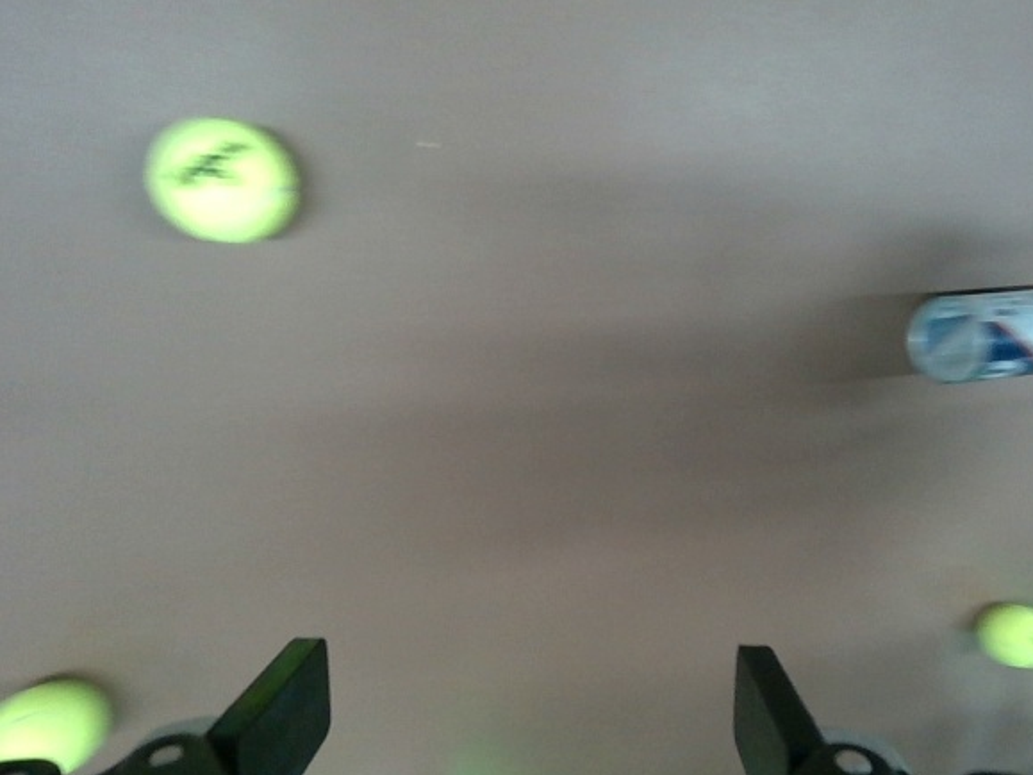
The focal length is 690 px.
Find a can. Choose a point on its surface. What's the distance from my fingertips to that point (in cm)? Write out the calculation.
Where the fingertips would meet: at (533, 683), depth ≈ 16.4 cm
Can: at (976, 334), depth ≈ 55.7 cm
Forward = object depth - fingertip depth = 55.7 - 16.4 = 39.3 cm
Right of the fingertips ≈ 33.5 cm
Down from the fingertips ≈ -13.3 cm
Total distance = √(forward² + right² + down²) = √(39.3² + 33.5² + (-13.3)²) = 53.3 cm
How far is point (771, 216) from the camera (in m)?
0.53
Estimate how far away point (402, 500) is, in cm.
54.1
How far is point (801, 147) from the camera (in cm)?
51.9
